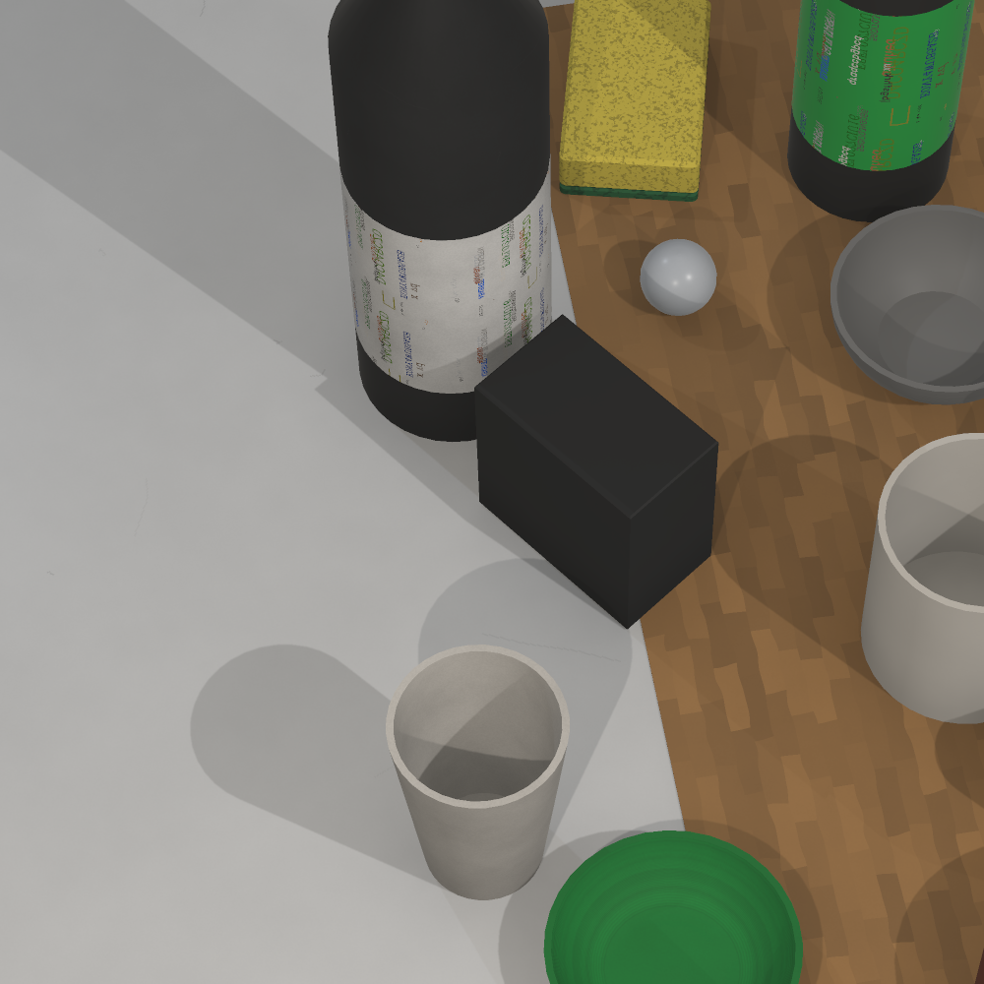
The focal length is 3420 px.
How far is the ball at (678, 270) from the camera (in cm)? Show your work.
Physical span ≈ 3.4 cm
Opposite edges: (678, 239), (678, 315)
Span in pixels = 315 − 239 = 76 px
Distance from the camera = focal length × physical span / span in pixels = 3420 × 3.4 / 76 = 153.0 cm
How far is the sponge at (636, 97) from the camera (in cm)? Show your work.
Physical span ≈ 6.5 cm
Opposite edges: (566, 92), (704, 102)
Span in pixels = √((704 − 566)² + (102 − 92)²) = 138 px
Distance from the camera = focal length × physical span / span in pixels = 3420 × 6.5 / 138 = 161.1 cm
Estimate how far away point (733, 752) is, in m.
1.452
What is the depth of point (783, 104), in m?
1.630
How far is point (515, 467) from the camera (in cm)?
146.1
